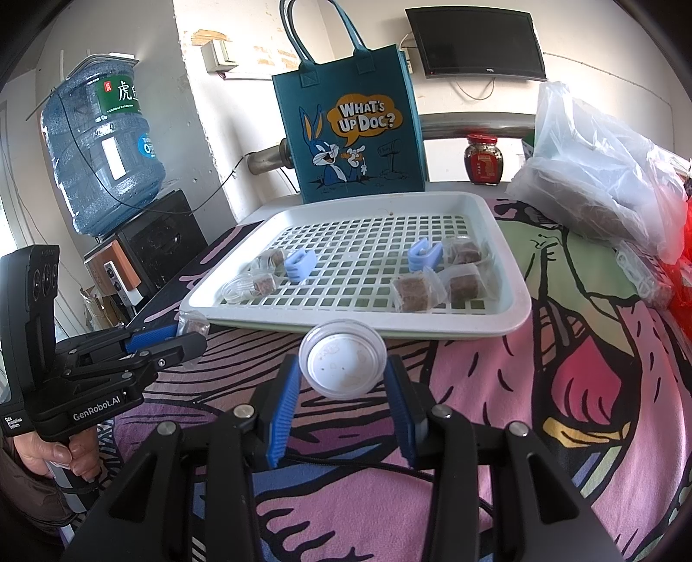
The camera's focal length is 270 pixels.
Prompt: In three-dimensional space, how far apart are the spot at pixel <238, 158> and the spot at pixel <483, 313>? A rough figure will do.
Response: 0.63 meters

Prompt: What's the distance from my viewpoint to the spot at pixel <238, 158>? A rough figure will do.
Response: 0.56 meters

Prompt: Is the separation between the spot at pixel <155, 266> and the camera under 1 meter?
Response: yes

Prompt: the depth at the spot at pixel <451, 83>? A rough figure will do.
Response: 1.05 meters

Prompt: Estimate depth: the spot at pixel <206, 176>. A rough figure will do.
Response: 0.52 meters

Prompt: Determine the distance from the spot at pixel <206, 176> to the spot at pixel <451, 83>. A rough figure will do.
Response: 1.39 meters

